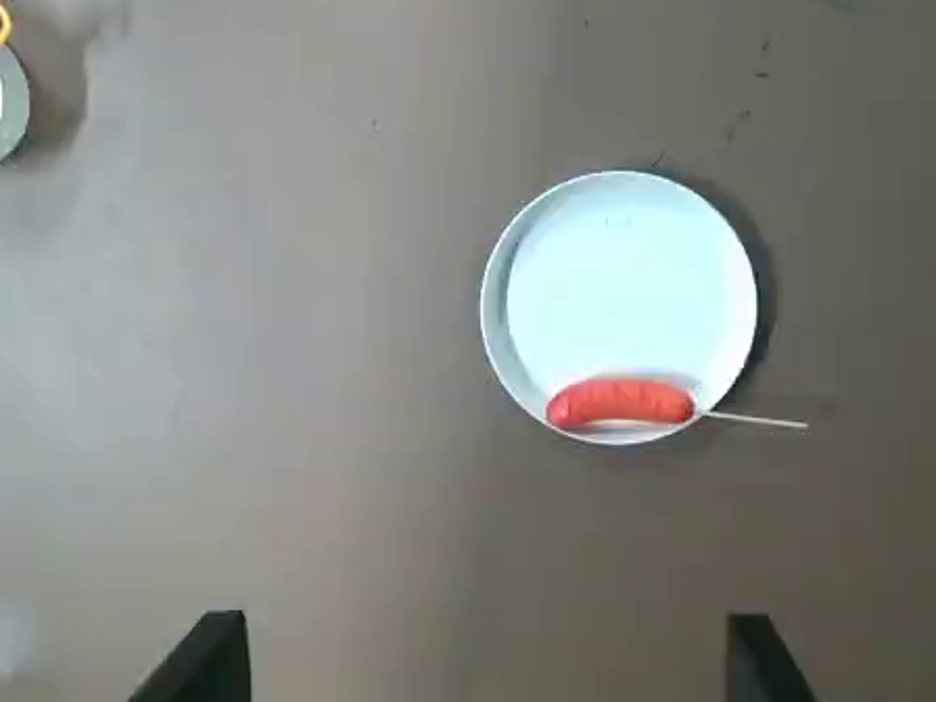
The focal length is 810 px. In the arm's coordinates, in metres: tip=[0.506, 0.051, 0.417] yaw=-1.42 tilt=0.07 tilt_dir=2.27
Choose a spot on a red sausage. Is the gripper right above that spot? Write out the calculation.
Red sausage: pixel (579, 406)
Where the gripper would land: (564, 326)
Gap right in the image ≈ 0.011 m
Gap up in the image ≈ -0.051 m
Image right, in the arm's axes = (cos(yaw), sin(yaw)) = (cos(-1.42), sin(-1.42)) = (0.150, -0.989)
Image up, in the arm's axes = (-sin(yaw), cos(yaw)) = (0.989, 0.150)
Move = gap right · image right + gap up · image up = 0.011 · (0.150, -0.989) + (-0.051) · (0.989, 0.150) = (-0.049, -0.019) m
New position = tip + move = (0.506, 0.051) + (-0.049, -0.019) = (0.457, 0.032) m
Length of the move = √((-0.049)² + (-0.019)²) = 0.053 m
Lined up (within 0.02 m)? 0.053 ≥ 0.02, so no
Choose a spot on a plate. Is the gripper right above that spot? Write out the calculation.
Plate: pixel (621, 276)
Where the gripper would land: (564, 326)
Gap right in the image ≈ 0.038 m
Gap up in the image ≈ 0.034 m
Image right, in the arm's axes = (cos(yaw), sin(yaw)) = (cos(-1.42), sin(-1.42)) = (0.150, -0.989)
Image up, in the arm's axes = (-sin(yaw), cos(yaw)) = (0.989, 0.150)
Move = gap right · image right + gap up · image up = 0.038 · (0.150, -0.989) + 0.034 · (0.989, 0.150) = (0.039, -0.032) m
New position = tip + move = (0.506, 0.051) + (0.039, -0.032) = (0.545, 0.019) m
Length of the move = √(0.039² + (-0.032)²) = 0.050 m
Lined up (within 0.02 m)? 0.050 ≥ 0.02, so no
